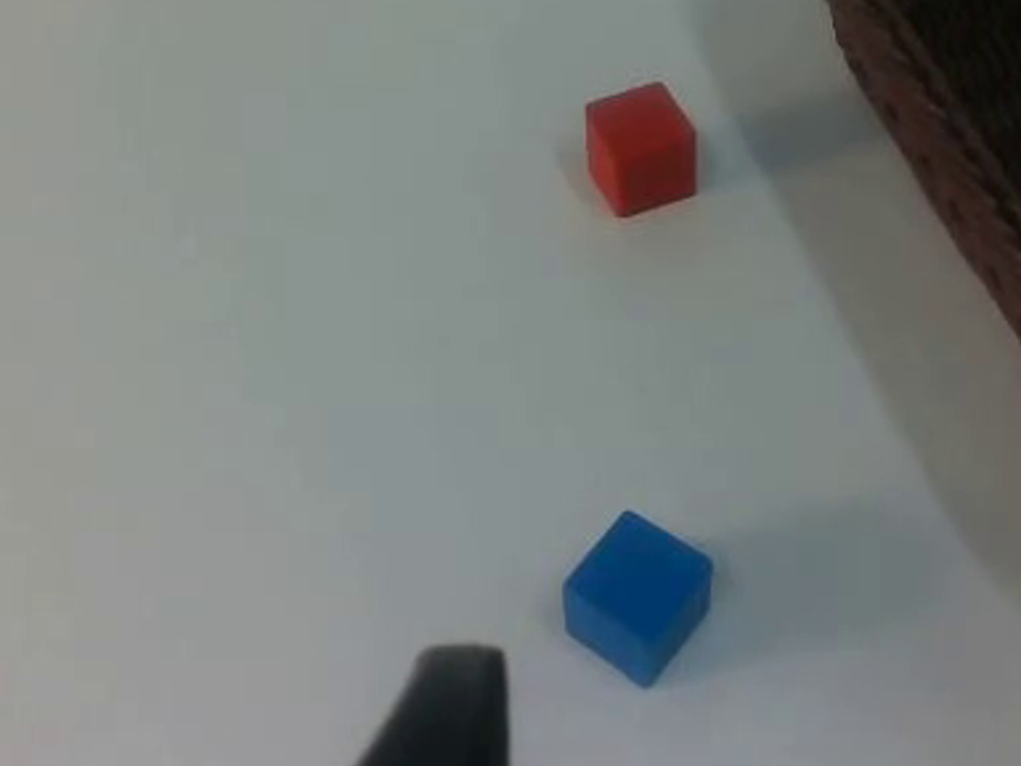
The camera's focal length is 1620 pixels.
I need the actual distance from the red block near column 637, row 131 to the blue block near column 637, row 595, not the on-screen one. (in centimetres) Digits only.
17
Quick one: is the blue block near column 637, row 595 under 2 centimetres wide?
No
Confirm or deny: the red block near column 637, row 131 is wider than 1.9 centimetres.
Yes
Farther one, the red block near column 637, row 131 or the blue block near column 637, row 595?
red block
